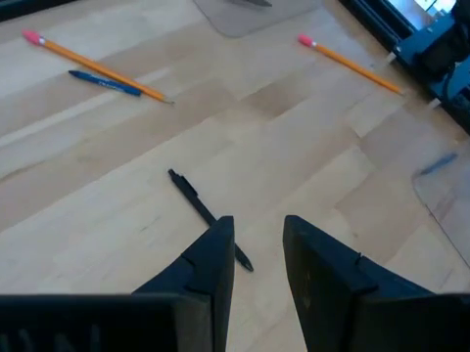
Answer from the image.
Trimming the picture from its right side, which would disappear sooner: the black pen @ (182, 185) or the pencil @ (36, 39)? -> the black pen
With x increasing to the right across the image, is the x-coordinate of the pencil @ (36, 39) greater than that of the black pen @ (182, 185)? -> no
